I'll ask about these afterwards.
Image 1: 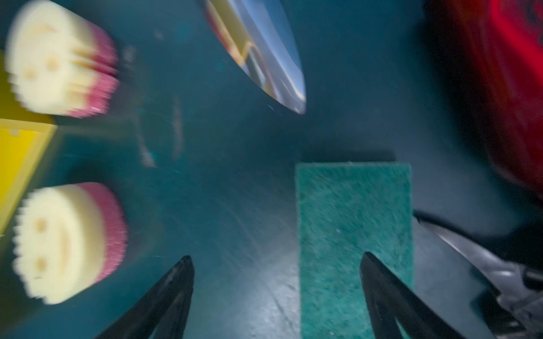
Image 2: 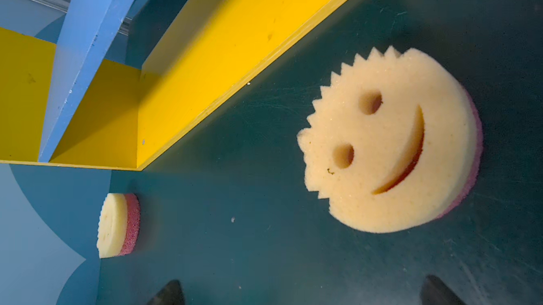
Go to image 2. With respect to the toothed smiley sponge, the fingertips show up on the left side of the frame.
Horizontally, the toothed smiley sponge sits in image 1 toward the left.
